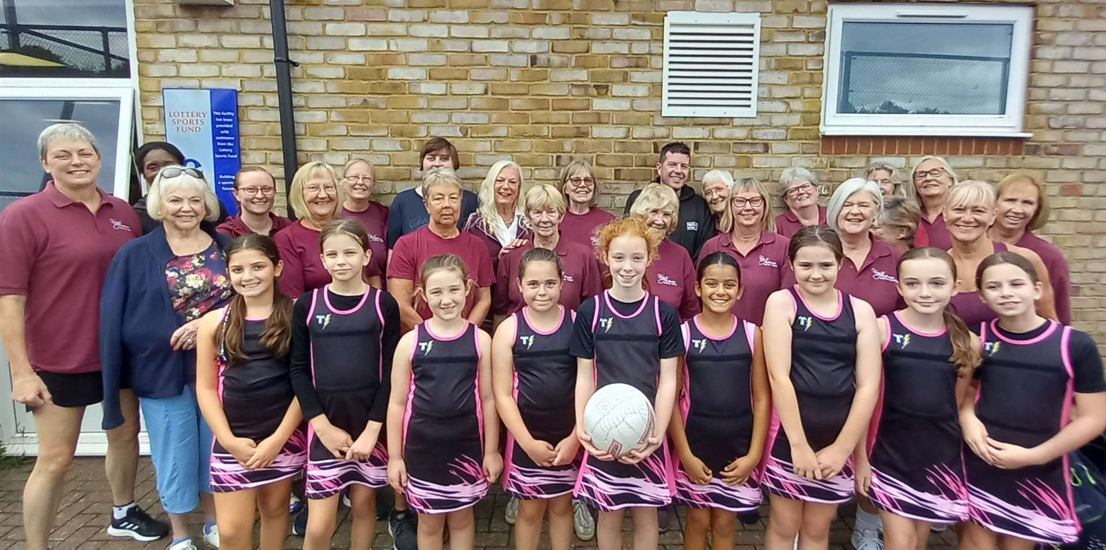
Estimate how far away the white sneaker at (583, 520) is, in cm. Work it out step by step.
Edges: (583, 500), (584, 541)
Actual size parallel to the image plane ~ 23.7 cm
Size in the image = sqrt((584 - 583)**2 + (541 - 500)**2) = 41 px
Focal length ~ 590 px
Distance from the camera = focal length * actual size / size in the image = 590 * 23.7 / 41 = 341.0 cm
